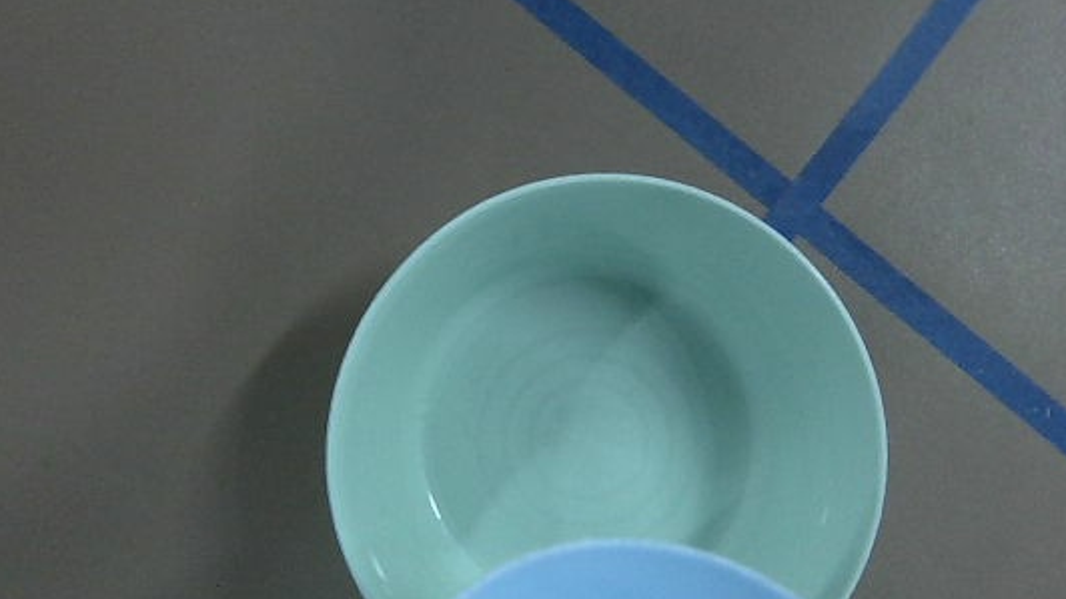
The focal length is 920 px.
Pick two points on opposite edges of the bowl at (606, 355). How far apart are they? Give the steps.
Physical span: about 11.6 cm
Edge pixels: (329, 420), (877, 384)
Span in pixels = sqrt((877 - 329)^2 + (420 - 384)^2) = 549 px
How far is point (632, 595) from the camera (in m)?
0.147
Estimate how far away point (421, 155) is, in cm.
24.1
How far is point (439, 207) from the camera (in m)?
0.241
